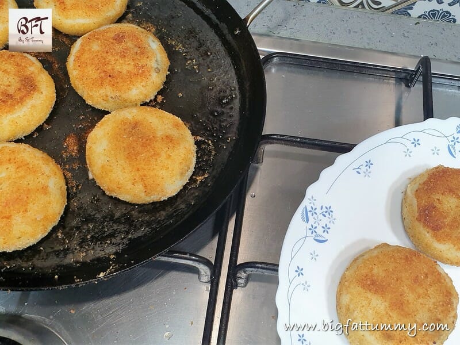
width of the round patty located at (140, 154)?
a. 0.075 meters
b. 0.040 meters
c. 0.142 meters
a.
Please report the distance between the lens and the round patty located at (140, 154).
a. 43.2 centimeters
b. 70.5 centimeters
a.
